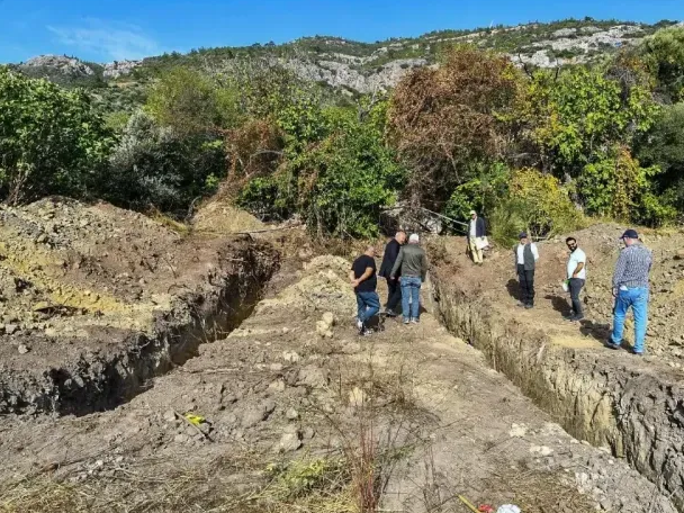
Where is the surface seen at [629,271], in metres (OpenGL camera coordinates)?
(3.71, -0.20, -6.86)

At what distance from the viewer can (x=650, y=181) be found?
15.2 metres

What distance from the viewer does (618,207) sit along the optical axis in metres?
14.9

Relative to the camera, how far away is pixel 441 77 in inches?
604

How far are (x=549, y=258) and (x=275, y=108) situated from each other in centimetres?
890

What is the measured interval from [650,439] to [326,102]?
18.8 m

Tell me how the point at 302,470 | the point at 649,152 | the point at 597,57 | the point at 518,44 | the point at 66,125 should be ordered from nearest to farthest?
the point at 302,470
the point at 66,125
the point at 649,152
the point at 597,57
the point at 518,44

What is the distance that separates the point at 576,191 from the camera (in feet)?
49.7

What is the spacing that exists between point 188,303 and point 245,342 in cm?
176

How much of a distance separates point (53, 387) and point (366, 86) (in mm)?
48591

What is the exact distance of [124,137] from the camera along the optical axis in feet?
51.4

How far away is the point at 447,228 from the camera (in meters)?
15.5

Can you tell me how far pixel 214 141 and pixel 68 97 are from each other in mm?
4118

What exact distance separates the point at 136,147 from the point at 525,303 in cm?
1133

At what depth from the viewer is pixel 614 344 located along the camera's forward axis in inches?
295

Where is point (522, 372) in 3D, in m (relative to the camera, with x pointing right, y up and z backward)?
(2.50, -1.61, -7.45)

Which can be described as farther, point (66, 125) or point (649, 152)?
point (649, 152)

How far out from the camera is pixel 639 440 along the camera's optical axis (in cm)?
574

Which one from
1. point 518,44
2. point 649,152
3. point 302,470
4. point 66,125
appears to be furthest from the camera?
point 518,44

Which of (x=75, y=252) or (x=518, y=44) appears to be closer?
(x=75, y=252)

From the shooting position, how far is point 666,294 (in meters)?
9.55

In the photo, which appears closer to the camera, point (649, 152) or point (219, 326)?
point (219, 326)

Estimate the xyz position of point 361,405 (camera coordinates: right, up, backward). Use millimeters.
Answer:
(218, -1607, -5921)
